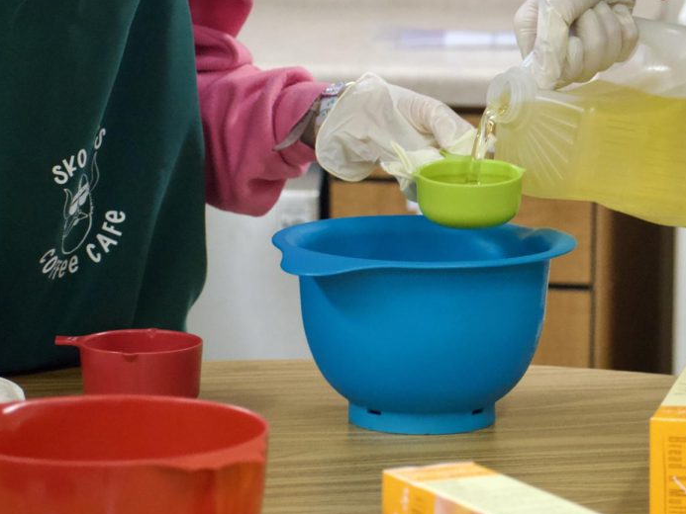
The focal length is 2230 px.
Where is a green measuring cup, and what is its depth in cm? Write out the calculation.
Location: (468, 196)
Edges: (418, 192), (521, 193)
Size in the image = √((521 − 418)² + (193 − 192)²) = 103 px
Actual size ≈ 8.1 cm
Depth = focal length × actual size / size in the image = 2230 × 8.1 / 103 = 175.4 cm
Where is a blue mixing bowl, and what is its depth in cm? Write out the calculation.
Location: (421, 315)
Edges: (302, 299), (539, 329)
Size in the image = √((539 − 302)² + (329 − 299)²) = 239 px
Actual size ≈ 18.3 cm
Depth = focal length × actual size / size in the image = 2230 × 18.3 / 239 = 170.7 cm
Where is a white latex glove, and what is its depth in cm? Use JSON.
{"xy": [589, 0], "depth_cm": 200.9}
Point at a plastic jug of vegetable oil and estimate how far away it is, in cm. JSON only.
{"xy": [677, 127], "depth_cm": 207.1}
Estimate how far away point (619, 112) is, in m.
2.08
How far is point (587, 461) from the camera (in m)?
1.66
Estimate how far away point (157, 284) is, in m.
2.05
